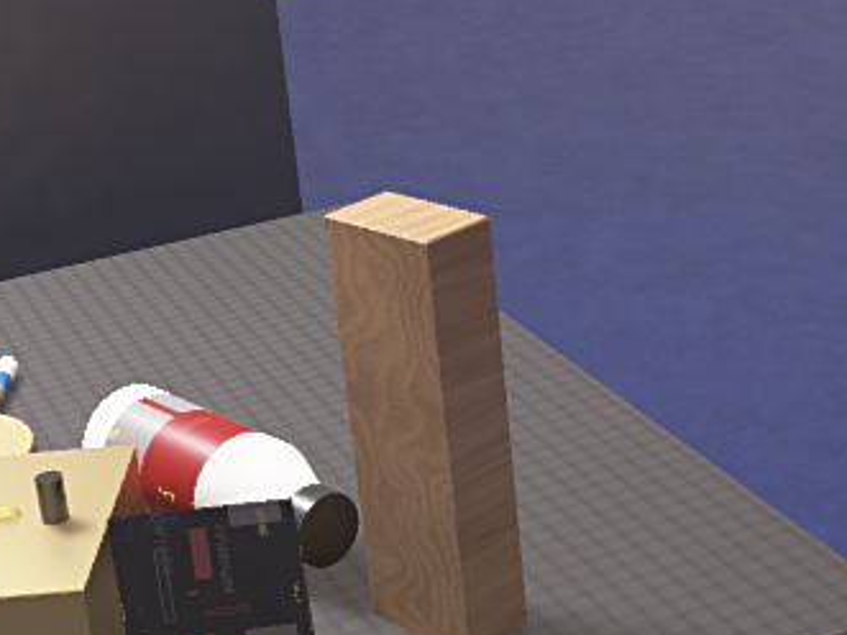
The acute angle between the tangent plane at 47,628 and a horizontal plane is 90°.
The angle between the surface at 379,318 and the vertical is 0°.
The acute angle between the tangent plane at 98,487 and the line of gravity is 90°.
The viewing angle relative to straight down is 68°.
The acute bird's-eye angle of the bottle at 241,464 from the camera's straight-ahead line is 39°.
